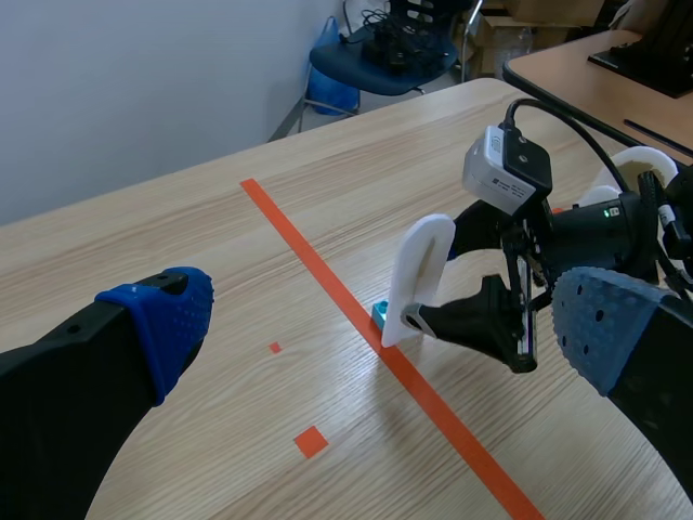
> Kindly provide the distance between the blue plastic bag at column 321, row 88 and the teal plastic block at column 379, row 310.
182.0cm.
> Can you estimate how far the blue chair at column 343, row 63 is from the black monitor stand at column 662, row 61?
102.2cm.
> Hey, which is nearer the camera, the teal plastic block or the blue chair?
The teal plastic block.
